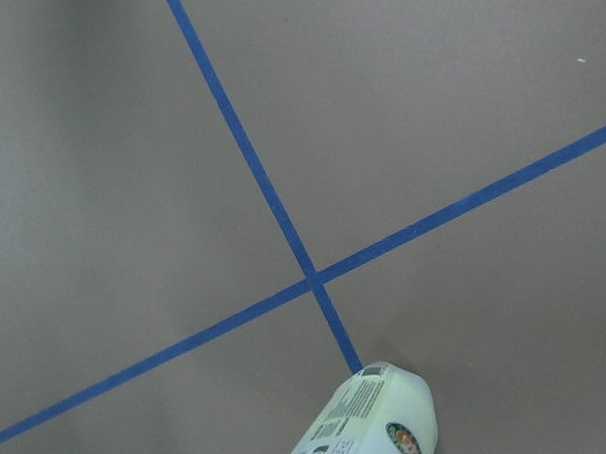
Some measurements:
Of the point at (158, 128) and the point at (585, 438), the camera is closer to the point at (585, 438).
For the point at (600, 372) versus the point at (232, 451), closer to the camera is the point at (600, 372).
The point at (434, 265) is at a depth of 0.381 m.
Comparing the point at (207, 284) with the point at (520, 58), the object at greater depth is the point at (207, 284).
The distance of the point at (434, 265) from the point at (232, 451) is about 0.225 m.
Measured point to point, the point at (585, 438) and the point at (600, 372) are 0.047 m apart.
